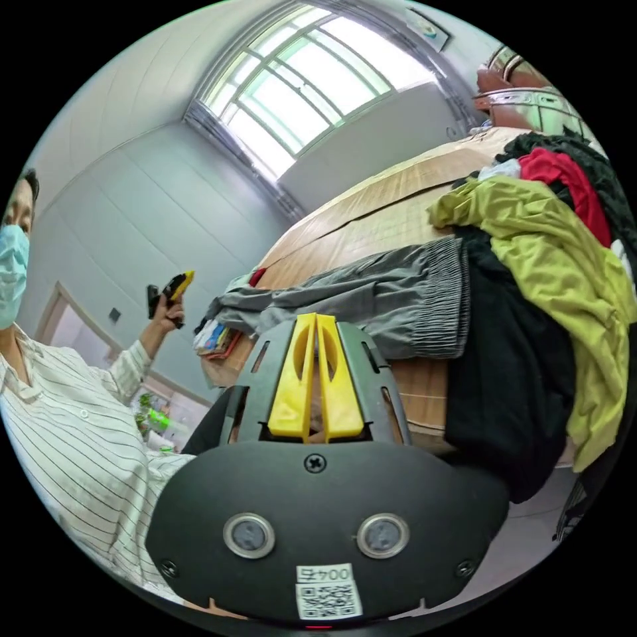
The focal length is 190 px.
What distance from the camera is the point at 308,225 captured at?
1365 mm

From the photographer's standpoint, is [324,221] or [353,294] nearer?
[353,294]

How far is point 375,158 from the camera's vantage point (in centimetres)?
152.1

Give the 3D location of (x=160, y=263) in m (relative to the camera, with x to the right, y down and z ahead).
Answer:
(-1.650, -0.596, 1.430)

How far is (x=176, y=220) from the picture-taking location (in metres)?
1.539

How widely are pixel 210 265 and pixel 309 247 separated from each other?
1.524 m

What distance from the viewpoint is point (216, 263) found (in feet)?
6.170

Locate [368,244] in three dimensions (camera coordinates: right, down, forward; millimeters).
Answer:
(148, -237, 531)

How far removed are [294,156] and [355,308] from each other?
265.4 centimetres

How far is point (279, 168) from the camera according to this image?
2.097 m

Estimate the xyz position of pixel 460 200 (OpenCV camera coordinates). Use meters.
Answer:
(0.303, -0.262, 0.281)

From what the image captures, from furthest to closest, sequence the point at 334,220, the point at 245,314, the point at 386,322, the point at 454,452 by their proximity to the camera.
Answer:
the point at 334,220 → the point at 245,314 → the point at 386,322 → the point at 454,452

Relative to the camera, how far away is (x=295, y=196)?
2283 millimetres

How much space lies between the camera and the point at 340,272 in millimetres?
439

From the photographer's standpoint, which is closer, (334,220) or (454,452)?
(454,452)

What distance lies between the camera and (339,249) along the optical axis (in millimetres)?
649

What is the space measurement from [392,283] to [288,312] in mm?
314

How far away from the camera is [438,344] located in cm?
18.5

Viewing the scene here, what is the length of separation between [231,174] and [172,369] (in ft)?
8.720

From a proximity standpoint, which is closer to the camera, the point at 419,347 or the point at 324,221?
the point at 419,347

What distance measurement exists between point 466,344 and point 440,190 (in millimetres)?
586

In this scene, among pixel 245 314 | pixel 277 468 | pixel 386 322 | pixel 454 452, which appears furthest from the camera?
pixel 245 314

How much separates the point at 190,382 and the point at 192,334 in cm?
48.9
